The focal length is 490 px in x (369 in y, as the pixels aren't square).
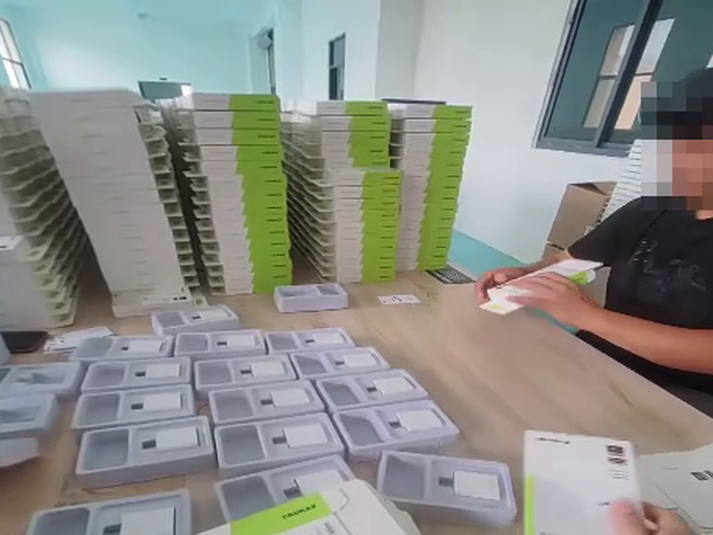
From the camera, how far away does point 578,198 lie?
7.896 ft

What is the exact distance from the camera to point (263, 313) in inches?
37.62

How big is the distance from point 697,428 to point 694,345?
6.97 inches

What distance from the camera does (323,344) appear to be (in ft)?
2.57

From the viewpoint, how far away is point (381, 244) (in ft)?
3.71

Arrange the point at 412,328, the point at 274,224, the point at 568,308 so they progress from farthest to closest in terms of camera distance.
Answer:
the point at 274,224 → the point at 412,328 → the point at 568,308

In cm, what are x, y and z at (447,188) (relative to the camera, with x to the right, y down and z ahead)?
(20.7, -22.6, 119.9)

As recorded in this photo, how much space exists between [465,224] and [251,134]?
3.62 meters

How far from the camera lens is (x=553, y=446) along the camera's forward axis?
1.368 ft

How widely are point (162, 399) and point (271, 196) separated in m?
0.56

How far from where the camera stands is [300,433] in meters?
0.53

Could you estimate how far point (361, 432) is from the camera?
543 mm

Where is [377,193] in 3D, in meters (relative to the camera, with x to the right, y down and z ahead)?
(0.043, -0.191, 1.075)

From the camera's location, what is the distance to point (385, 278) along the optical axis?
1.17 metres

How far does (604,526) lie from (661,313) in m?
0.71

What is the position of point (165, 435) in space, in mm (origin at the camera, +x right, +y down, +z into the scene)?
(-225, 259, 524)

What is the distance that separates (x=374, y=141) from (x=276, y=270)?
40.6 centimetres

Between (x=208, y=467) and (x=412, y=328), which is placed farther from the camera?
(x=412, y=328)

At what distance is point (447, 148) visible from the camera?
115.1 centimetres

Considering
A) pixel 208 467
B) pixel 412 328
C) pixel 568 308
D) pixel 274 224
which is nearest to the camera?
pixel 208 467

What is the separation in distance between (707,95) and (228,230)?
0.85m

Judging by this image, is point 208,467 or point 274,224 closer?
point 208,467
